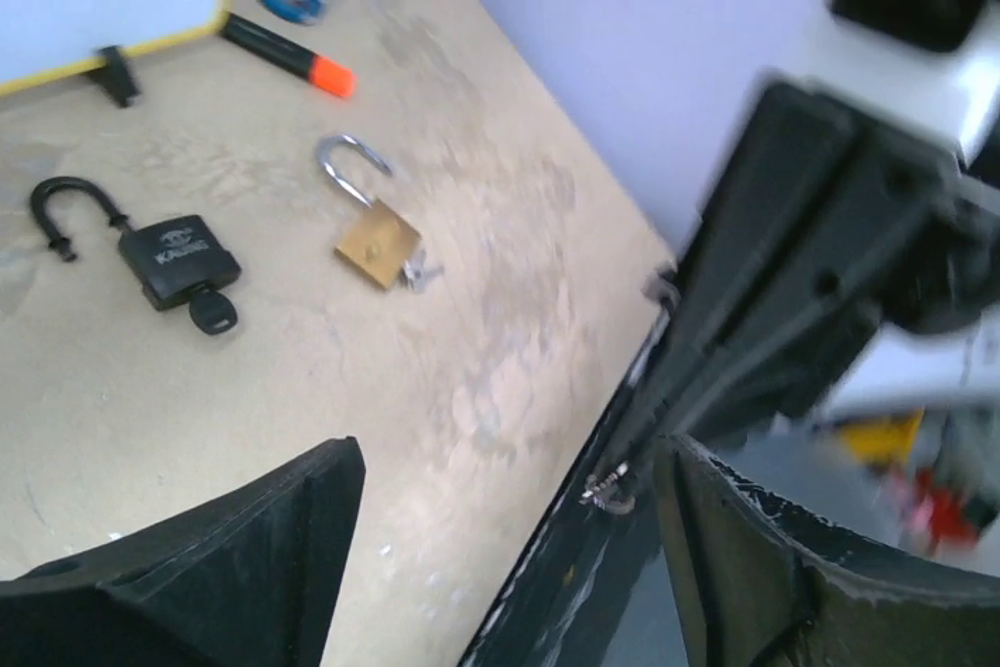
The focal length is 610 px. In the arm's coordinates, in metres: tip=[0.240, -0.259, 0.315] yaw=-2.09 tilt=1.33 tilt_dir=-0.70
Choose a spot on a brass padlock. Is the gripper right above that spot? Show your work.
Brass padlock: at (380, 240)
Where the gripper would land: (225, 552)
Error right in the picture ≈ 0.063 m
Error up in the picture ≈ 0.246 m
Picture right, in the arm's axes = (cos(yaw), sin(yaw)) = (cos(-2.09), sin(-2.09)) = (-0.496, -0.868)
Picture up, in the arm's axes = (-sin(yaw), cos(yaw)) = (0.868, -0.496)
Move = error right × picture right + error up × picture up = 0.063 × (-0.496, -0.868) + 0.246 × (0.868, -0.496) = (0.182, -0.177) m
Target = tip + move = (0.240, -0.259) + (0.182, -0.177) = (0.422, -0.436) m
Length of the move = √(0.182² + (-0.177)²) = 0.254 m
Lined up (within 0.02 m)? 0.254 ≥ 0.02, so no
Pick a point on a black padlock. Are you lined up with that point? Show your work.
Black padlock: at (177, 257)
Where the gripper would land: (225, 552)
Error right in the picture ≈ -0.070 m
Error up in the picture ≈ 0.169 m
Picture right, in the arm's axes = (cos(yaw), sin(yaw)) = (cos(-2.09), sin(-2.09)) = (-0.496, -0.868)
Picture up, in the arm's axes = (-sin(yaw), cos(yaw)) = (0.868, -0.496)
Move = error right × picture right + error up × picture up = -0.070 × (-0.496, -0.868) + 0.169 × (0.868, -0.496) = (0.181, -0.023) m
Target = tip + move = (0.240, -0.259) + (0.181, -0.023) = (0.421, -0.282) m
Length of the move = √(0.181² + (-0.023)²) = 0.182 m
Lined up (within 0.02 m)? 0.182 ≥ 0.02, so no
